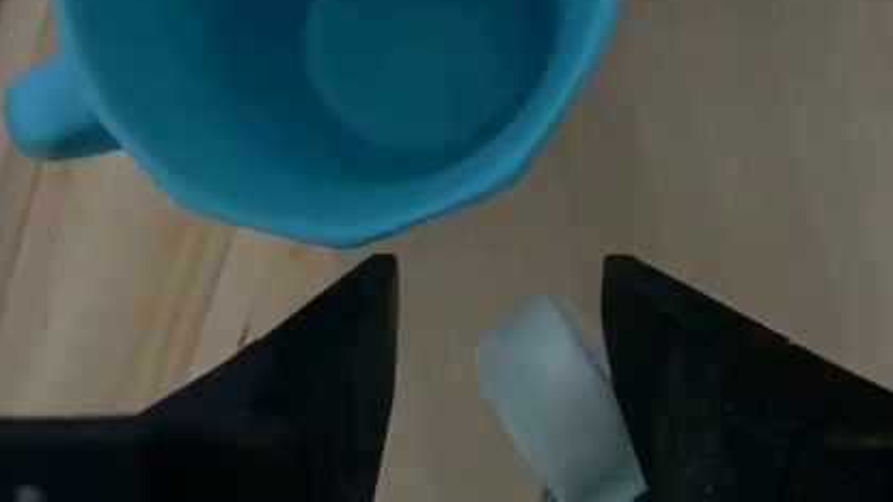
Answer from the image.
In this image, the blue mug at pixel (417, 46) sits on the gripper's left.
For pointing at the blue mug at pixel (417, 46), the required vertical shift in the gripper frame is up.
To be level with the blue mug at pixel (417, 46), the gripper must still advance 85mm.
